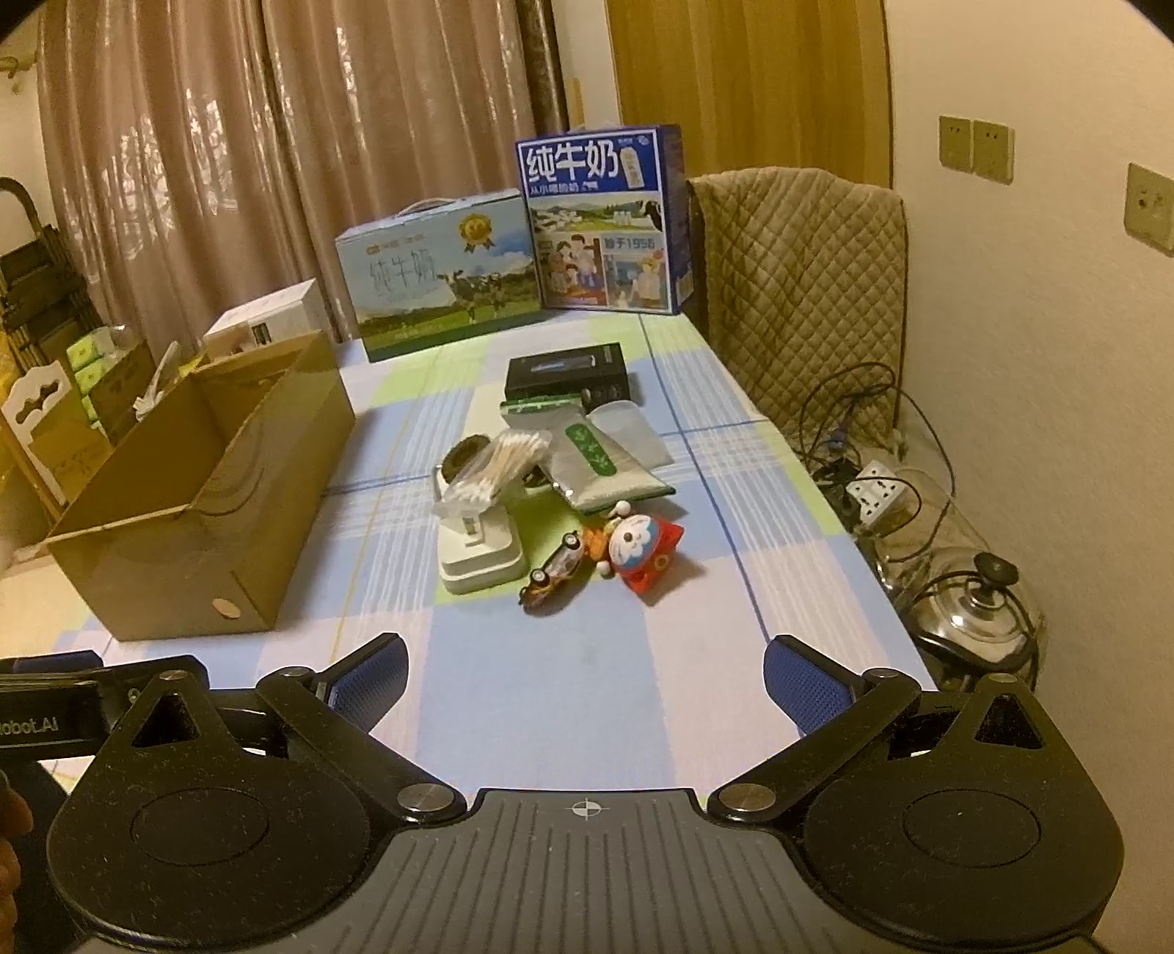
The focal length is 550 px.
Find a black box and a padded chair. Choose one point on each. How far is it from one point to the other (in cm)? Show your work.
Black box: pixel (569, 370), depth ≈ 55.6 cm
Padded chair: pixel (804, 286), depth ≈ 82.2 cm
Difference in the image plane ≈ 45.1 cm
Depth difference = 82.2 − 55.6 = 26.6 cm
Straight-line distance = √(difference in the image plane² + depth difference²) = √(45.1² + 26.6²) = 52.4 cm
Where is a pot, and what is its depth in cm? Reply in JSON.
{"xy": [975, 608], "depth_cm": 47.5}
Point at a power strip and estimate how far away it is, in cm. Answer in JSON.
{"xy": [877, 495], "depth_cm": 77.1}
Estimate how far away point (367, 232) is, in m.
0.650
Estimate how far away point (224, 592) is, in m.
0.349
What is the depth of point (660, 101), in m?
0.672
